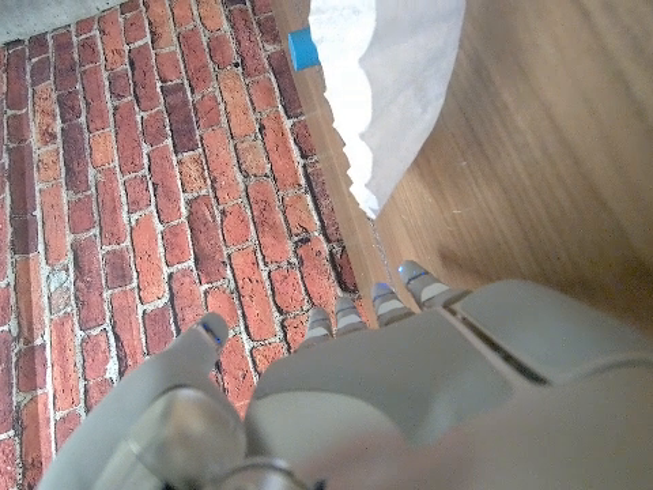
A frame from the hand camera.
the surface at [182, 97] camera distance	73.2 cm
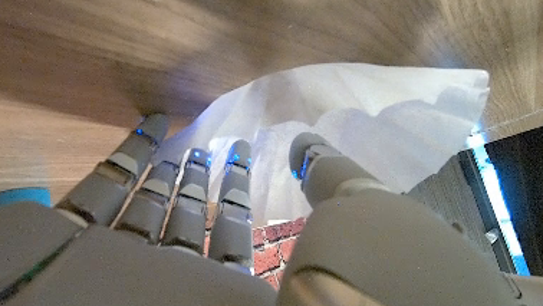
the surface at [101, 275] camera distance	5.6 cm
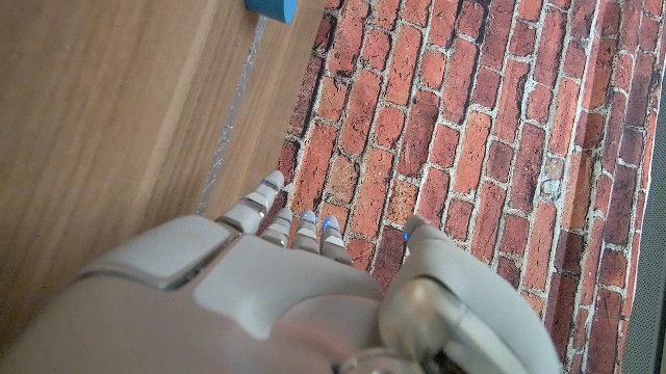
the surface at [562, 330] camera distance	53.5 cm
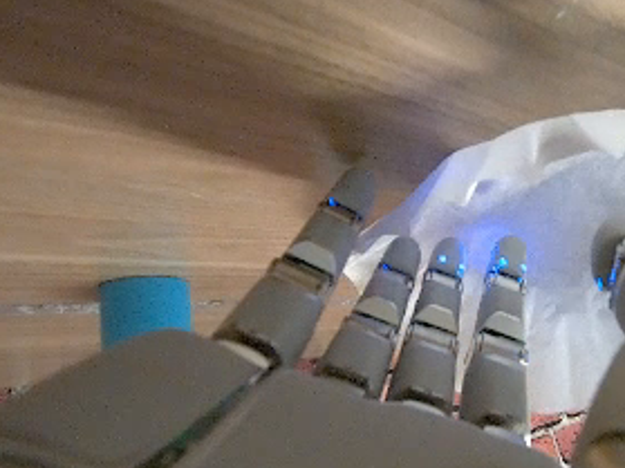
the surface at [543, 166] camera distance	13.4 cm
